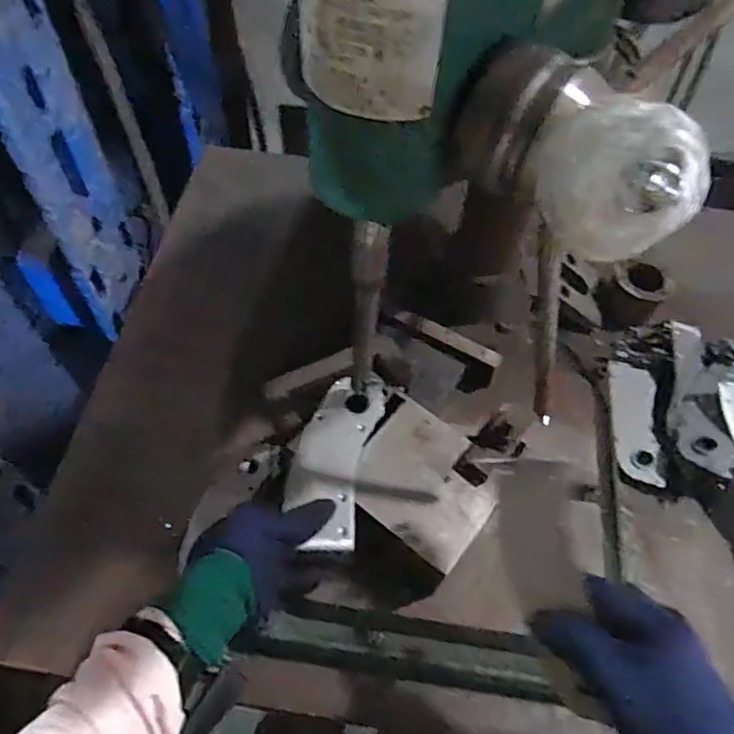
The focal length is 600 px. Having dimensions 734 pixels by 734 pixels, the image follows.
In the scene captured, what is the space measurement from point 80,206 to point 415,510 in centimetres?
66.4

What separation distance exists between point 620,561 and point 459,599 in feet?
0.650

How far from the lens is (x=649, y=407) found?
0.740 meters

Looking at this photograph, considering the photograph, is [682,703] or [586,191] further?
[682,703]

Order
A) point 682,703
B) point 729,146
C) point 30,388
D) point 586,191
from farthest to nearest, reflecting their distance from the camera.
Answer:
point 729,146
point 30,388
point 682,703
point 586,191

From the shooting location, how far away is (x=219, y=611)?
43.7 cm

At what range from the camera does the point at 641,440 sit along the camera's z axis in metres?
0.717

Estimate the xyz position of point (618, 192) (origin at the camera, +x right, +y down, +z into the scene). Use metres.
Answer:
(0.057, -0.039, 0.135)

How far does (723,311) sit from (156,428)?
1083 millimetres

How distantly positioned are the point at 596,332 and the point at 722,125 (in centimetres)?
76.3

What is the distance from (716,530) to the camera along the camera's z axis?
2.237 feet

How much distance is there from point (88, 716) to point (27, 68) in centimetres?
69.6

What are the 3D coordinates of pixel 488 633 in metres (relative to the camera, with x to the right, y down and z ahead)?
(0.115, 0.253, 0.569)

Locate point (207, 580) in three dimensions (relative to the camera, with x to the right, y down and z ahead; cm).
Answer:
(-11.5, 15.4, 43.1)

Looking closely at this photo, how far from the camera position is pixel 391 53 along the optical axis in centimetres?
25.7

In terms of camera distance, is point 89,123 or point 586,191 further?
point 89,123

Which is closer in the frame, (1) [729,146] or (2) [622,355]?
(2) [622,355]

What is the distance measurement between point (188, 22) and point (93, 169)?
1.171 feet

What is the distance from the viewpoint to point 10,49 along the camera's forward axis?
0.673 metres

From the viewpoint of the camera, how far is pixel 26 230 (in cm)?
92.6

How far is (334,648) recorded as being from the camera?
57.0 centimetres

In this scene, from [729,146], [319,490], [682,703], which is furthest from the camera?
[729,146]

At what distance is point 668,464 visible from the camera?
0.705 m
